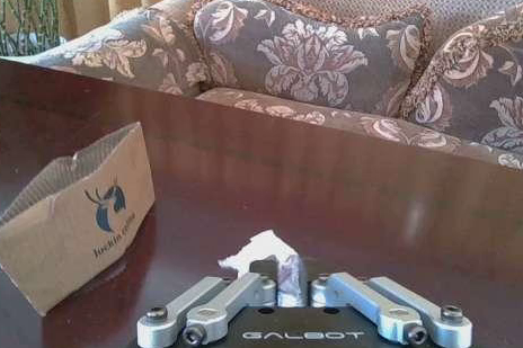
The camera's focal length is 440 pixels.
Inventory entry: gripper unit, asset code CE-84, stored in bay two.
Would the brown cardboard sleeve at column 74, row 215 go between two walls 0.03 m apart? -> no
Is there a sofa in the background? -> Yes, there is a sofa behind the table.
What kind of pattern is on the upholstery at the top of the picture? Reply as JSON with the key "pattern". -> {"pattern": "floral"}
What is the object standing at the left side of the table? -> A cardboard cup sleeve
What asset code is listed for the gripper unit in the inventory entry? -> The gripper unit's asset code is CE-84.
